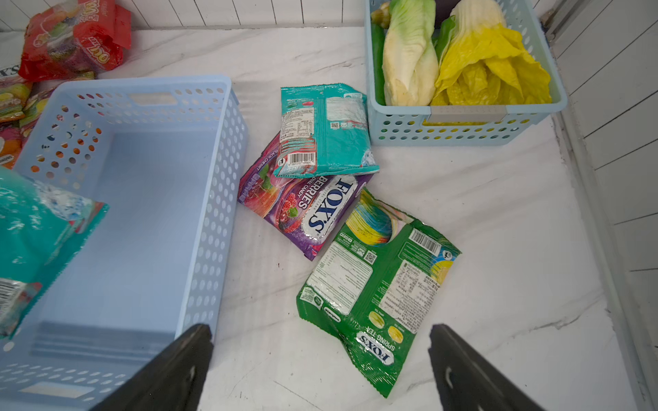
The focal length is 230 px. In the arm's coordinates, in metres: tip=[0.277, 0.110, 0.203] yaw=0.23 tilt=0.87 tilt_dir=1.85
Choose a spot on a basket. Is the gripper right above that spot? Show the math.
Basket: pixel (396, 123)
Spot straight below the gripper: (329, 320)
Error right in the picture ≈ 0.087 m
Error up in the picture ≈ 0.214 m
Picture right, in the arm's axes = (cos(yaw), sin(yaw)) = (cos(0.23), sin(0.23)) = (0.974, 0.228)
Picture up, in the arm's axes = (-sin(yaw), cos(yaw)) = (-0.228, 0.974)
Move = error right · picture right + error up · picture up = 0.087 · (0.974, 0.228) + 0.214 · (-0.228, 0.974) = (0.036, 0.228) m
Goal = tip + move = (0.277, 0.110) + (0.036, 0.228) = (0.313, 0.338) m
Distance to move = √(0.036² + 0.228²) = 0.231 m
Lined up (within 0.02 m)? 0.231 ≥ 0.02, so no
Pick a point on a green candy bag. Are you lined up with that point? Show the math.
Green candy bag: pixel (371, 287)
Spot straight below the gripper: (329, 320)
Error right in the picture ≈ 0.048 m
Error up in the picture ≈ 0.033 m
Picture right, in the arm's axes = (cos(yaw), sin(yaw)) = (cos(0.23), sin(0.23)) = (0.974, 0.228)
Picture up, in the arm's axes = (-sin(yaw), cos(yaw)) = (-0.228, 0.974)
Move = error right · picture right + error up · picture up = 0.048 · (0.974, 0.228) + 0.033 · (-0.228, 0.974) = (0.039, 0.043) m
Goal = tip + move = (0.277, 0.110) + (0.039, 0.043) = (0.316, 0.153) m
Distance to move = √(0.039² + 0.043²) = 0.058 m
Lined up (within 0.02 m)? 0.058 ≥ 0.02, so no
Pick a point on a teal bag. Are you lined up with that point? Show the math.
Teal bag: pixel (323, 137)
Spot straight below the gripper: (329, 320)
Error right in the picture ≈ -0.006 m
Error up in the picture ≈ 0.209 m
Picture right, in the arm's axes = (cos(yaw), sin(yaw)) = (cos(0.23), sin(0.23)) = (0.974, 0.228)
Picture up, in the arm's axes = (-sin(yaw), cos(yaw)) = (-0.228, 0.974)
Move = error right · picture right + error up · picture up = -0.006 · (0.974, 0.228) + 0.209 · (-0.228, 0.974) = (-0.053, 0.202) m
Goal = tip + move = (0.277, 0.110) + (-0.053, 0.202) = (0.224, 0.312) m
Distance to move = √((-0.053)² + 0.202²) = 0.209 m
Lined up (within 0.02 m)? 0.209 ≥ 0.02, so no
